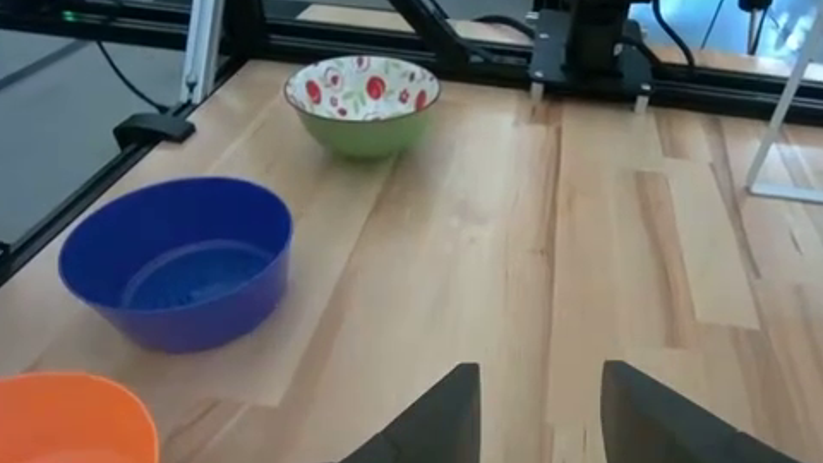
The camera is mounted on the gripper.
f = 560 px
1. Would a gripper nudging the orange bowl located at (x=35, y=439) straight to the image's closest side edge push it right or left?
left
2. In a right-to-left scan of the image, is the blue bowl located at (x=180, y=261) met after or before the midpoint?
after
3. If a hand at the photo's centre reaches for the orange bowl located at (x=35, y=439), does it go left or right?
left
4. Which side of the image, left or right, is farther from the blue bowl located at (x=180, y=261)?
right
